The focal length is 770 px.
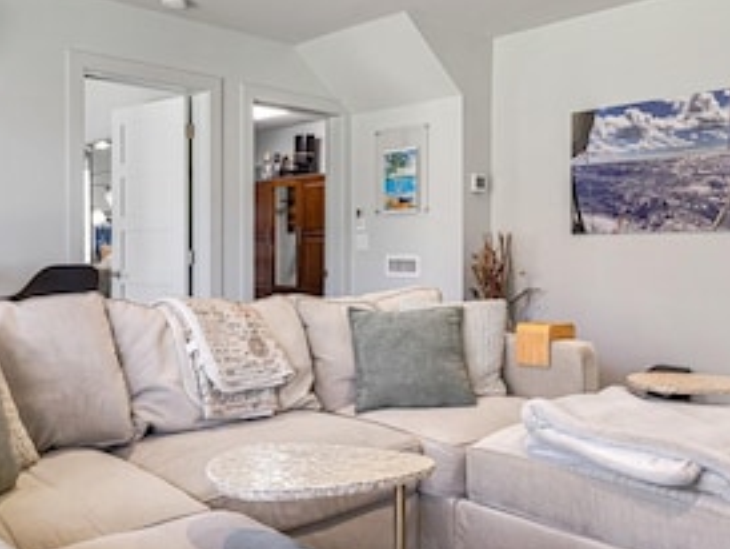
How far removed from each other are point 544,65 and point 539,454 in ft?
10.2

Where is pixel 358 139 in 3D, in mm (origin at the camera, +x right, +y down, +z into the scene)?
(-52, -968, 5478)

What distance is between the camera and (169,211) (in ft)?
16.0

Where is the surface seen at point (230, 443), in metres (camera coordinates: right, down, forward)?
(-0.41, 0.52, 2.35)

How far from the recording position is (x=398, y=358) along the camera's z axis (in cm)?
292

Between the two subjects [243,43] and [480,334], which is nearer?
[480,334]

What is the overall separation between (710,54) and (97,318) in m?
3.27

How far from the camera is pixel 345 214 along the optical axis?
553 cm

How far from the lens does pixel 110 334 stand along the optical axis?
2.49 metres

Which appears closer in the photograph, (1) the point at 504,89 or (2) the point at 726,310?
(2) the point at 726,310

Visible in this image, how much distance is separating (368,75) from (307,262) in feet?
6.67

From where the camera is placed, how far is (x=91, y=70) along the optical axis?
13.8 feet

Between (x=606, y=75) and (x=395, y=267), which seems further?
(x=395, y=267)

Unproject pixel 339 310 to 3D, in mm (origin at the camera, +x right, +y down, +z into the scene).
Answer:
(-105, 145, 3110)

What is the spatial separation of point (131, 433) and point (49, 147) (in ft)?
7.34

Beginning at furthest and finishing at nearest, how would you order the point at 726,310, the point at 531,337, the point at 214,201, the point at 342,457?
the point at 214,201, the point at 726,310, the point at 531,337, the point at 342,457

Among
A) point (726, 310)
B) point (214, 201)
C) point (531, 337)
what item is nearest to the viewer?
point (531, 337)

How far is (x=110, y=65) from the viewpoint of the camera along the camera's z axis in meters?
4.28

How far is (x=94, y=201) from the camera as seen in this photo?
7.06 meters

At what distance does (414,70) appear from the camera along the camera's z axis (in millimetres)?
4838

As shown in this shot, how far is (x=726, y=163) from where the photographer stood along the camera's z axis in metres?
3.90

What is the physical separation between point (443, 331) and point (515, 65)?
8.18 feet

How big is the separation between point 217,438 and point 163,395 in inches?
9.9
